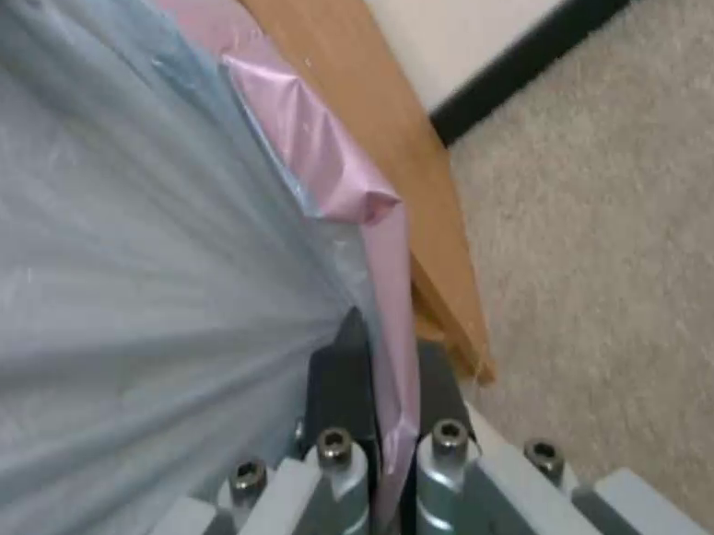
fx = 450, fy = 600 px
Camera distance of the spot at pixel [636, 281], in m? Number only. 0.417
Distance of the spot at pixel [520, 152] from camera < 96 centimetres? Yes.
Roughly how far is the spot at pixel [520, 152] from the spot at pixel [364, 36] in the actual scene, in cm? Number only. 23.2
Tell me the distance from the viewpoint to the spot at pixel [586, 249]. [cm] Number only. 46.4
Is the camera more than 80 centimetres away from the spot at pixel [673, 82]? No.
